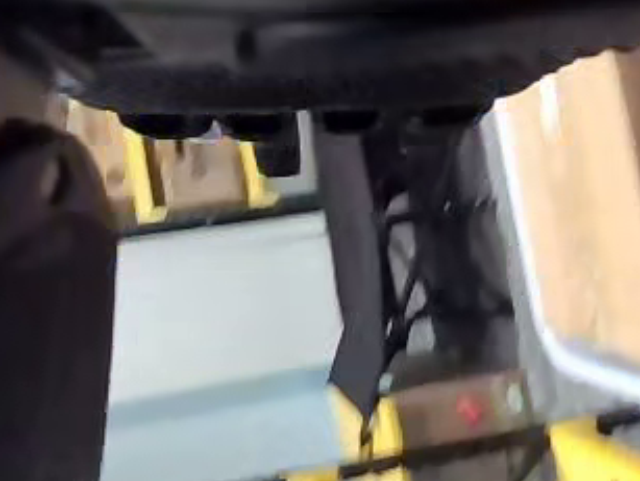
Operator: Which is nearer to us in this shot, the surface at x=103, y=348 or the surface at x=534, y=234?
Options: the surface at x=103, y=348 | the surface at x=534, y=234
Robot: the surface at x=103, y=348
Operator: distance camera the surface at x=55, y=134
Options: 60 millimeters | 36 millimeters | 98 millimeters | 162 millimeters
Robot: 60 millimeters
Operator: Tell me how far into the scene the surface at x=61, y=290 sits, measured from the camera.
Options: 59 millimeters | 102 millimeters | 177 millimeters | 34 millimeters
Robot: 59 millimeters
